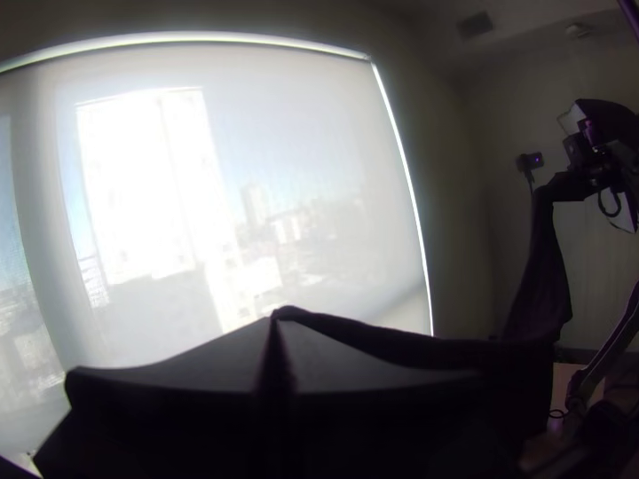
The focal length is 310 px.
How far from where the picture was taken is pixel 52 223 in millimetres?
519

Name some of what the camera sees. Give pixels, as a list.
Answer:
- cloth (539, 283)

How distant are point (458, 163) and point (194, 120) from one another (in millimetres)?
1489

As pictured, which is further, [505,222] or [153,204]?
[505,222]

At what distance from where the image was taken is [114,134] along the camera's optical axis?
2.042ft

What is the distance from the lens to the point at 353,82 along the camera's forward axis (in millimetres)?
1160

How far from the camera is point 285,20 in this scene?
99.3 centimetres

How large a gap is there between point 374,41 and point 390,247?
3.372 feet

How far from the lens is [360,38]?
1.240m

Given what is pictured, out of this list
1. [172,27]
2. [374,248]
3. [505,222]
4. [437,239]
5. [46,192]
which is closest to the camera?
[46,192]

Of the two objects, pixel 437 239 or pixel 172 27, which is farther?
pixel 437 239

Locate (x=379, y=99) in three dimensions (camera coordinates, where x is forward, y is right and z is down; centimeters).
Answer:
(124.7, 28.3, -61.5)

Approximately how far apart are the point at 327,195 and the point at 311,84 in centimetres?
42.1

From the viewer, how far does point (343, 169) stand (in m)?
1.076

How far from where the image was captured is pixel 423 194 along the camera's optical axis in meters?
1.380

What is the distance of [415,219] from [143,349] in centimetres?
116.8

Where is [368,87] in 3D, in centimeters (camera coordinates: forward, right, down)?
(121.3, 23.4, -65.9)

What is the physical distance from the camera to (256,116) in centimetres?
87.6
